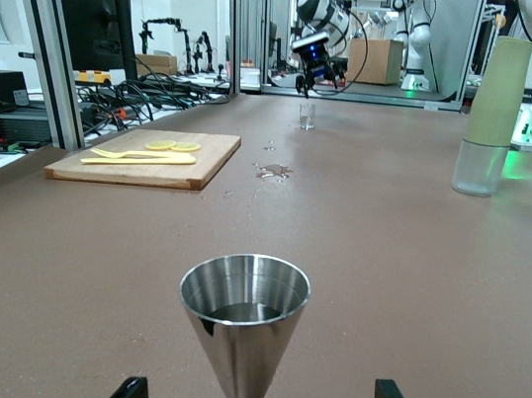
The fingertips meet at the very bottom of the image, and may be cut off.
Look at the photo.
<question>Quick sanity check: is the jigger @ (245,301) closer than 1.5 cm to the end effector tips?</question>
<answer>nope</answer>
